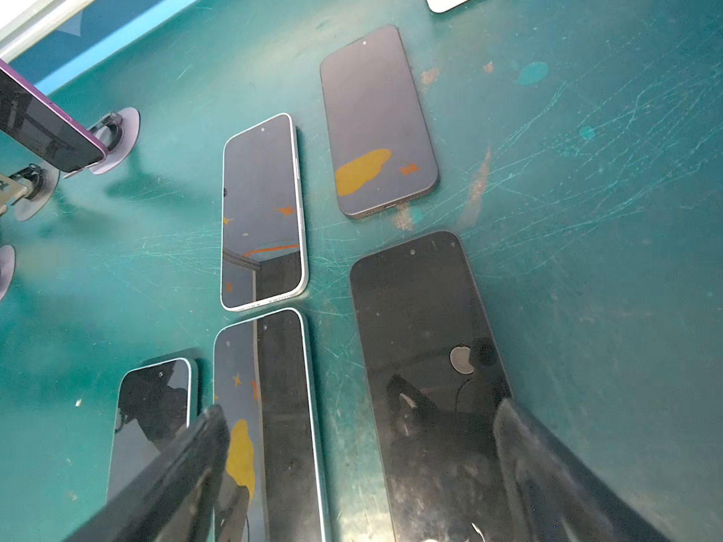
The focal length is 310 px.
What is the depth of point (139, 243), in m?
0.296
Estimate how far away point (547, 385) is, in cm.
14.8
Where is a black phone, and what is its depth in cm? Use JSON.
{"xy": [434, 370], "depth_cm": 16.2}
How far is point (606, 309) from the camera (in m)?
0.149
